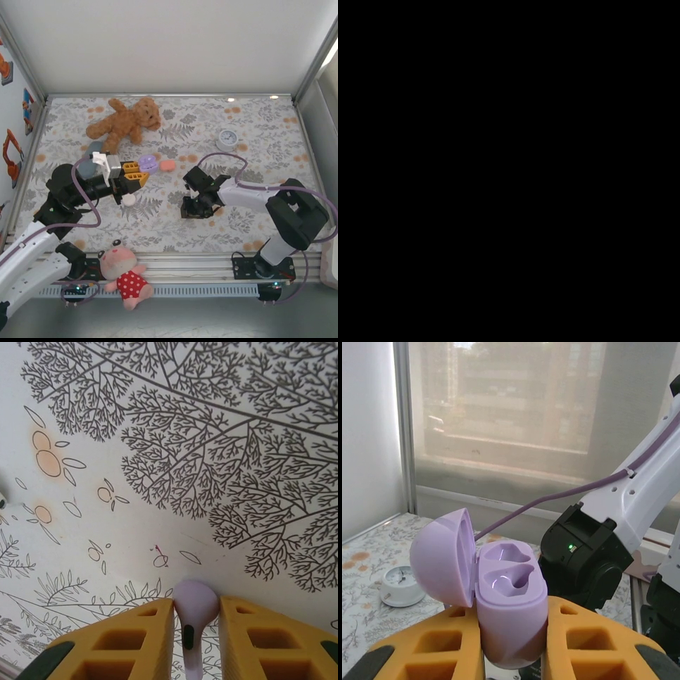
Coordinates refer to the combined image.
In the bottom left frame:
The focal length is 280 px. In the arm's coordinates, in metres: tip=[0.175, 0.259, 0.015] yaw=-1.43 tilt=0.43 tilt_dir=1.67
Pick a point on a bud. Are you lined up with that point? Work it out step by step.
Bud: pixel (194, 604)
Going straight down, the gripper lands at: (196, 611)
Offset right in the picture ≈ 0.000 m
Offset up in the picture ≈ 0.005 m
Picture right, in the arm's axes = (cos(yaw), sin(yaw)) = (cos(-1.43), sin(-1.43)) = (0.140, -0.990)
Picture up, in the arm's axes = (-sin(yaw), cos(yaw)) = (0.990, 0.140)
Move = offset right · picture right + offset up · picture up = 0.000 · (0.140, -0.990) + 0.005 · (0.990, 0.140) = (0.005, 0.001) m
Goal = tip + move = (0.175, 0.259) + (0.005, 0.001) = (0.180, 0.260) m
Distance to move = √(0.005² + 0.001²) = 0.005 m
Lined up (within 0.02 m)? 0.005 < 0.02, so yes
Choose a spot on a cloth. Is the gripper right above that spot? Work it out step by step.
Cloth: pixel (286, 448)
Going straight down, the gripper lands at: (196, 611)
Offset right in the picture ≈ 0.022 m
Offset up in the picture ≈ 0.056 m
Picture right, in the arm's axes = (cos(yaw), sin(yaw)) = (cos(-1.43), sin(-1.43)) = (0.140, -0.990)
Picture up, in the arm's axes = (-sin(yaw), cos(yaw)) = (0.990, 0.140)
Move = offset right · picture right + offset up · picture up = 0.022 · (0.140, -0.990) + 0.056 · (0.990, 0.140) = (0.059, -0.014) m
Goal = tip + move = (0.175, 0.259) + (0.059, -0.014) = (0.234, 0.245) m
Distance to move = √(0.059² + (-0.014)²) = 0.061 m
Lined up (within 0.02 m)? 0.061 ≥ 0.02, so no
